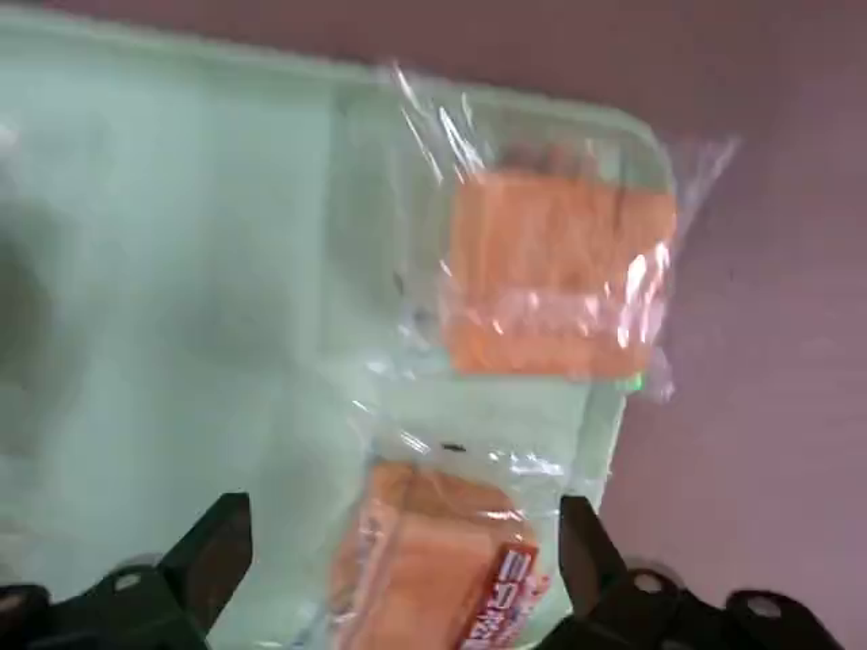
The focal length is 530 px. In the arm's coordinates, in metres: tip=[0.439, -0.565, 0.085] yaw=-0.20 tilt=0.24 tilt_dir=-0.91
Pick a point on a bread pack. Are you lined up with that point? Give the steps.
Bread pack: pixel (447, 569)
Going straight down, the gripper lands at: (385, 392)
Error right in the picture ≈ 0.023 m
Error up in the picture ≈ -0.071 m
Picture right, in the arm's axes = (cos(yaw), sin(yaw)) = (cos(-0.20), sin(-0.20)) = (0.980, -0.199)
Picture up, in the arm's axes = (-sin(yaw), cos(yaw)) = (0.199, 0.980)
Move = error right * picture right + error up * picture up = 0.023 * (0.980, -0.199) + (-0.071) * (0.199, 0.980) = (0.008, -0.074) m
Target = tip + move = (0.439, -0.565) + (0.008, -0.074) = (0.447, -0.639) m
Distance to move = sqrt(0.008^2 + (-0.074)^2) = 0.074 m
Lined up (within 0.02 m)? 0.074 >= 0.02, so no
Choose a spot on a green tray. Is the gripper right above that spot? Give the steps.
Green tray: pixel (178, 310)
Going straight down, the gripper lands at: (385, 392)
Error right in the picture ≈ -0.083 m
Error up in the picture ≈ 0.042 m
Picture right, in the arm's axes = (cos(yaw), sin(yaw)) = (cos(-0.20), sin(-0.20)) = (0.980, -0.199)
Picture up, in the arm's axes = (-sin(yaw), cos(yaw)) = (0.199, 0.980)
Move = error right * picture right + error up * picture up = -0.083 * (0.980, -0.199) + 0.042 * (0.199, 0.980) = (-0.073, 0.058) m
Target = tip + move = (0.439, -0.565) + (-0.073, 0.058) = (0.366, -0.507) m
Distance to move = sqrt((-0.073)^2 + 0.058^2) = 0.093 m
Lined up (within 0.02 m)? 0.093 >= 0.02, so no
